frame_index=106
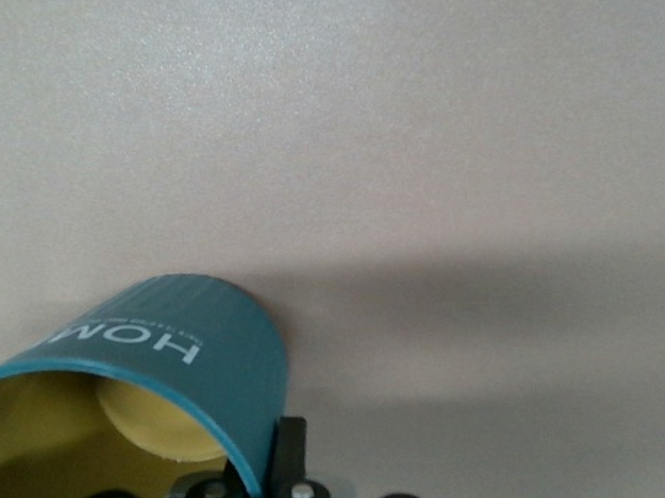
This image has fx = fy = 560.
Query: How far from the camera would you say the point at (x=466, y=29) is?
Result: approximately 19.1 cm
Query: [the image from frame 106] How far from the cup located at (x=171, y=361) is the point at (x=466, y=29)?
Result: approximately 14.5 cm
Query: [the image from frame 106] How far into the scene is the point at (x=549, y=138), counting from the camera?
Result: approximately 19.5 cm
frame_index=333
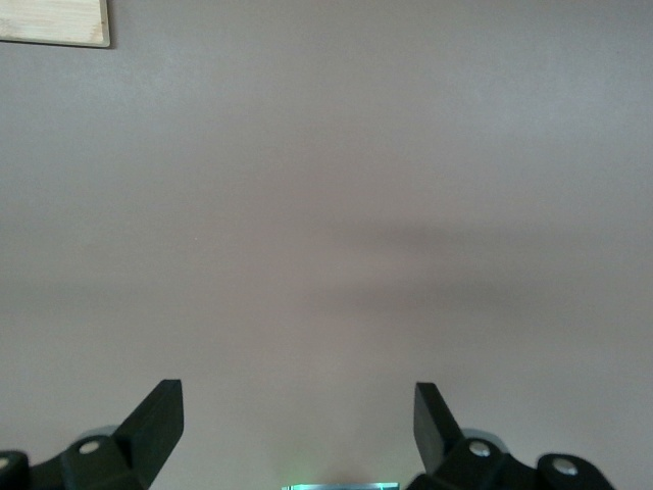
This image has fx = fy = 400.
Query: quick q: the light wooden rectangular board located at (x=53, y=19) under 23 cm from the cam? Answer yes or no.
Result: no
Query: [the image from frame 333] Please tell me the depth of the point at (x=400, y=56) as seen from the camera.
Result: approximately 47.4 cm
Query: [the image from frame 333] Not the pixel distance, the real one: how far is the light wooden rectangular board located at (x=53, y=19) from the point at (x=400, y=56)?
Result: approximately 38.7 cm
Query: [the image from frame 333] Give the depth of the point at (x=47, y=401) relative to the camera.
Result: approximately 55.5 cm
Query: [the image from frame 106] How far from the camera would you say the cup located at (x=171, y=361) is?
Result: approximately 12.4 cm
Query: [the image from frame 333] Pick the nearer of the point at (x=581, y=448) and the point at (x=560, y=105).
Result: the point at (x=560, y=105)
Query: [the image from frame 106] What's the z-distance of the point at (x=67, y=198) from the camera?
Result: approximately 20.3 cm
